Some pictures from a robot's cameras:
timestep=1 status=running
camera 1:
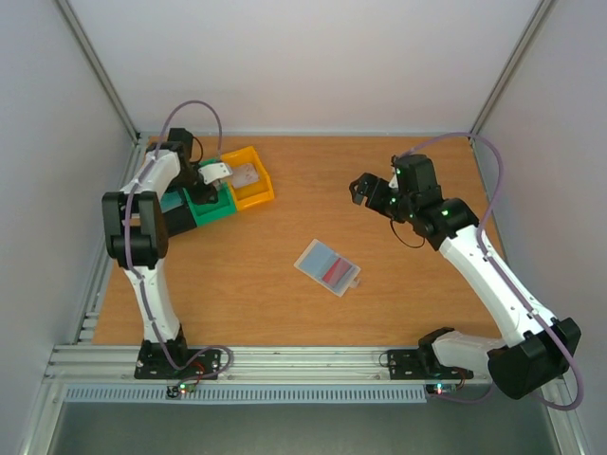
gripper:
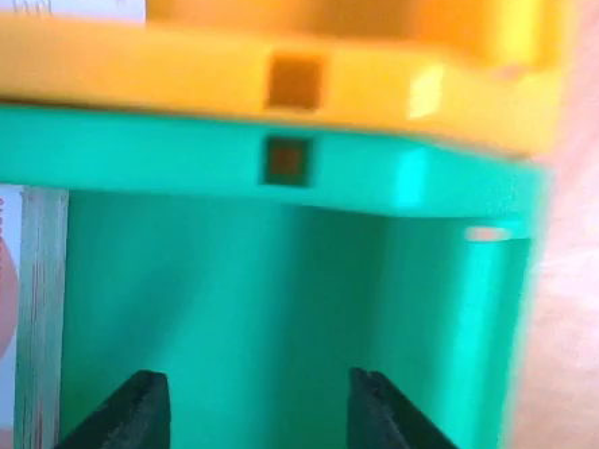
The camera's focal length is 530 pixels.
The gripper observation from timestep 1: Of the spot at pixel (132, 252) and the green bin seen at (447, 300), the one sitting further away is the spot at pixel (132, 252).
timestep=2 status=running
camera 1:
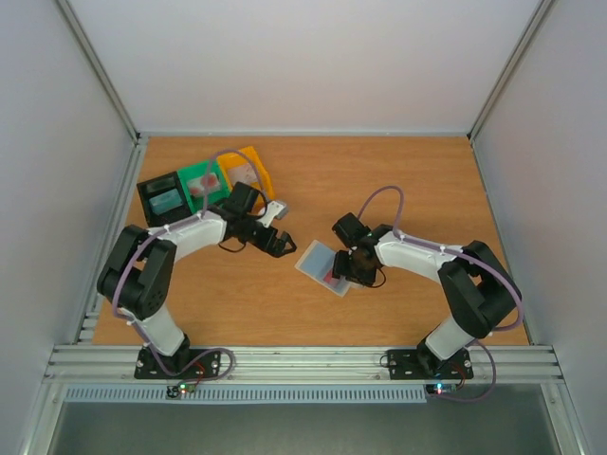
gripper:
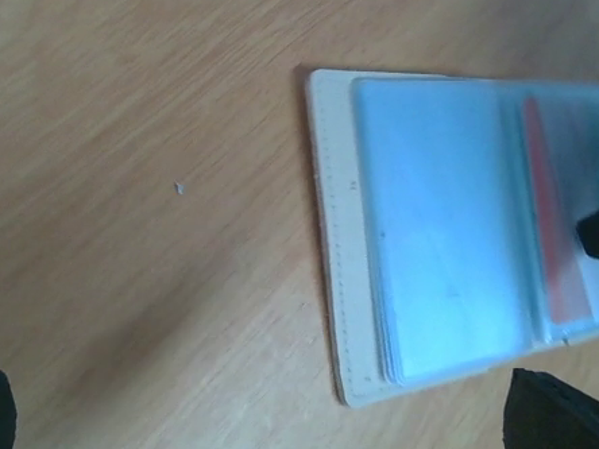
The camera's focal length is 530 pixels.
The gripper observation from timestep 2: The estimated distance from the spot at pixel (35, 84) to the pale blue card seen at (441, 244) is thirteen centimetres.
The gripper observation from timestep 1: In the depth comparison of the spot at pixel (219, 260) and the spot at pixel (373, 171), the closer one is the spot at pixel (373, 171).
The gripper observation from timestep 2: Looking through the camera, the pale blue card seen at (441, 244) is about eighteen centimetres away.
